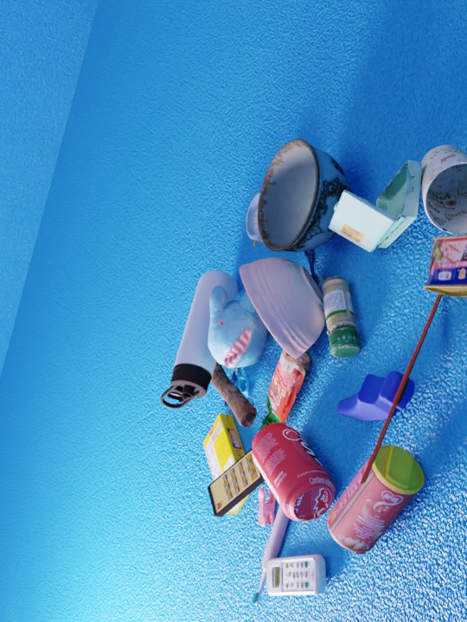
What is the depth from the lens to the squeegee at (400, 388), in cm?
94.7
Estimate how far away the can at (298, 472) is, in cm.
107.1
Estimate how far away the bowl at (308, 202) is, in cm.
112.1
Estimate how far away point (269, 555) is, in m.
1.12
